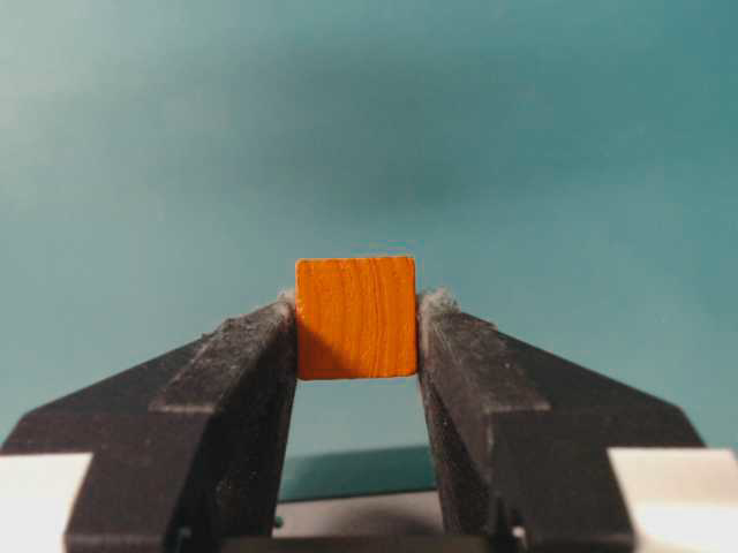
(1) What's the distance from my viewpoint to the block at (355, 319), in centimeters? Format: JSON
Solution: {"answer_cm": 14.9}
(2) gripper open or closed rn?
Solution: Closed on the orange block
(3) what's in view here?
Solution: An orange block with visible wood grain, two dark gripper fingers with worn tips, and a teal surface.
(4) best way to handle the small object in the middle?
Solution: Grip squarely on two opposite flat sides
